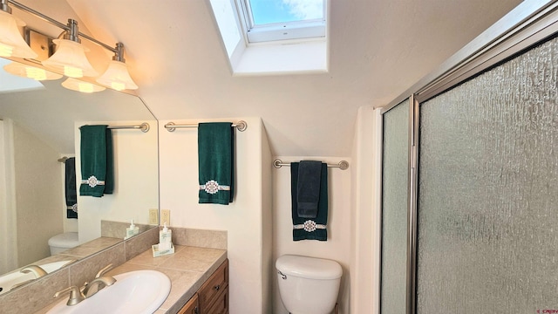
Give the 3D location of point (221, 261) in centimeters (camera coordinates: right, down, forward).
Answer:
(-40, 72, 149)

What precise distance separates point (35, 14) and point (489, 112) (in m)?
1.56

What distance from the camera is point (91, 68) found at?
1.05 metres

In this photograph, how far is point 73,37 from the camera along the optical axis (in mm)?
971

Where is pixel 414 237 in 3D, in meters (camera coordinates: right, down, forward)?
(0.49, 0.29, 0.77)

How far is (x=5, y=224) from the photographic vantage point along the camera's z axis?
888 mm

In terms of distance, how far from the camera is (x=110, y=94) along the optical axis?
4.38 feet

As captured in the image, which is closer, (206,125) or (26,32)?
(26,32)

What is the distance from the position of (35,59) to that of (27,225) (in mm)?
741

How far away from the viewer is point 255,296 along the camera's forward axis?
1571mm

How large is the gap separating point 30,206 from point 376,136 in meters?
1.77

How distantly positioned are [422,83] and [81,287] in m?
1.75

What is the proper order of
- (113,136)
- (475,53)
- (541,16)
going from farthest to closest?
(113,136)
(475,53)
(541,16)

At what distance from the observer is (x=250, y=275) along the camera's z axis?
1574 millimetres

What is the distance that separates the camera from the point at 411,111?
2.61 ft

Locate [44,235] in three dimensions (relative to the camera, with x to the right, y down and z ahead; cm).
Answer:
(-111, 37, 101)

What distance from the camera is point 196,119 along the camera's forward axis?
1.57 metres

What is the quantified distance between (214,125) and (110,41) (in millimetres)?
696

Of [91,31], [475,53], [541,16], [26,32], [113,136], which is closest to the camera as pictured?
[541,16]

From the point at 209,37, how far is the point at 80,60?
1.96ft

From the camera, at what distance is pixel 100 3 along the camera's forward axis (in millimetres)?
1005

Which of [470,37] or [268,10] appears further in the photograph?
[268,10]
